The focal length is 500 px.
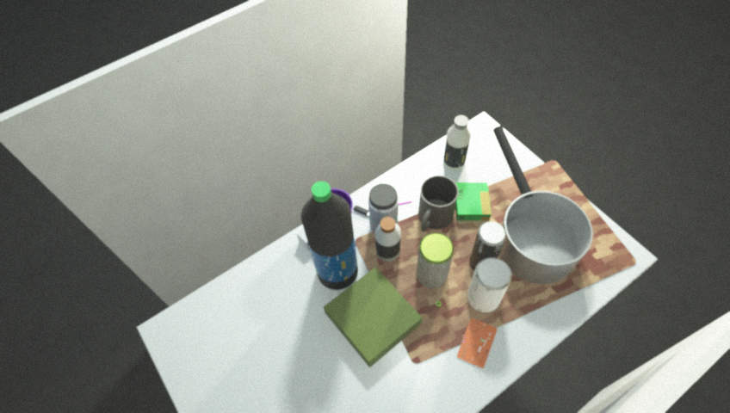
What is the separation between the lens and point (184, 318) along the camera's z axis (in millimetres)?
1025

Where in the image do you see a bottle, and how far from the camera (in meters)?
(387, 239), 0.998 meters

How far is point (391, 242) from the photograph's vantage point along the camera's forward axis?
1.00 metres

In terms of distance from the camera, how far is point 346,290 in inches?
39.36

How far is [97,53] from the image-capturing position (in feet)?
8.25

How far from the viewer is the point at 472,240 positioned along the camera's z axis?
3.580 ft

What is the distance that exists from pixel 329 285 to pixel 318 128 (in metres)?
0.60

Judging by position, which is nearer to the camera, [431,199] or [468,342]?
[468,342]

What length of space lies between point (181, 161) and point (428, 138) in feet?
3.82

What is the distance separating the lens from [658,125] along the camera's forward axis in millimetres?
2127

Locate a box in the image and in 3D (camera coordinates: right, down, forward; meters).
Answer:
[473, 201], at (0.240, -0.011, 1.112)

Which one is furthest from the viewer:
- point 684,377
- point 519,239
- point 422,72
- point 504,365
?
point 422,72

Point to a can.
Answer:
(434,260)

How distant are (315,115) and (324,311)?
64.0 centimetres

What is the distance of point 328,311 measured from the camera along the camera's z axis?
97.8 centimetres

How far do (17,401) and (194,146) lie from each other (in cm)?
112.1

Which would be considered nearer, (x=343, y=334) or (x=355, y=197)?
(x=343, y=334)

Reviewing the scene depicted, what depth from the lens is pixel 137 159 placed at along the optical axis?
1159 millimetres

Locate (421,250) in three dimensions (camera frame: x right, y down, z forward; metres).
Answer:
(0.107, 0.084, 0.948)

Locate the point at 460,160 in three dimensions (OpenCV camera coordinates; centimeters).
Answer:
(22.0, -10.6, 115.8)
